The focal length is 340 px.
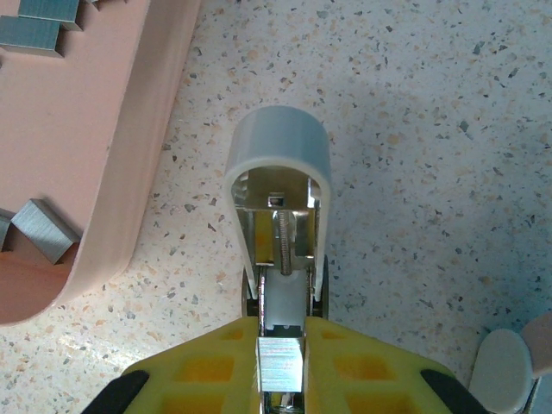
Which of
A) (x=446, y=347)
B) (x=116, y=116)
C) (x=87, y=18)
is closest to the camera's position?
(x=116, y=116)

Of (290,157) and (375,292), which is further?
(375,292)

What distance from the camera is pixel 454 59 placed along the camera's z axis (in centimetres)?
13.1

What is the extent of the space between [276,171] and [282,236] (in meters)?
0.024

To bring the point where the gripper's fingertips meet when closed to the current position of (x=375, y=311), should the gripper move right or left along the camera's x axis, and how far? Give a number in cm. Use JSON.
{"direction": "right", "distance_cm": 3.5}

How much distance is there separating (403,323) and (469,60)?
0.342ft

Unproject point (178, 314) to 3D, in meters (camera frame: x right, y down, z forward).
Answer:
(-0.039, 0.040, 0.131)

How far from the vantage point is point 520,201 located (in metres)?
0.124

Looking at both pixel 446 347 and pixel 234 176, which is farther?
pixel 446 347

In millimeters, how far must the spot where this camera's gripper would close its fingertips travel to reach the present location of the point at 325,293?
26

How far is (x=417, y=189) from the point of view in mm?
127

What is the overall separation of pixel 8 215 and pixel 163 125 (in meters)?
0.076

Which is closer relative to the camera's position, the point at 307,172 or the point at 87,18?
the point at 307,172

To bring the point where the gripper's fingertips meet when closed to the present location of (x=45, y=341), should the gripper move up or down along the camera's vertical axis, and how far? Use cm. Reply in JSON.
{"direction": "down", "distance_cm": 1.8}

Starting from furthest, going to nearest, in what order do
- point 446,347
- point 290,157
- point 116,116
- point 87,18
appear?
point 87,18, point 446,347, point 116,116, point 290,157

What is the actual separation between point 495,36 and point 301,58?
76 millimetres

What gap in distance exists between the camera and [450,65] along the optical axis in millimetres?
130

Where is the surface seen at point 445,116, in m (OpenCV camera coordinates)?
(0.065, -0.036, 0.129)

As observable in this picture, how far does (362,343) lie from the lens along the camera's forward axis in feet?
0.241

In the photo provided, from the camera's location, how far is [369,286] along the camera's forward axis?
0.126m

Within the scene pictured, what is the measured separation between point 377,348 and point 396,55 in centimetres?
11.3

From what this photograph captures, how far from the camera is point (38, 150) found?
0.139m

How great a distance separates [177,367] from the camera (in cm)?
6.6

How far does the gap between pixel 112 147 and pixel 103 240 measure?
0.029 meters

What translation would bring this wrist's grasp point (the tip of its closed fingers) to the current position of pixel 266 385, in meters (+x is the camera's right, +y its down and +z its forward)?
(-0.005, 0.017, 0.006)

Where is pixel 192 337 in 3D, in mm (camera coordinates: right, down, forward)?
(-33, 49, 129)

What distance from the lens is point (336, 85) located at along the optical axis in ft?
0.438
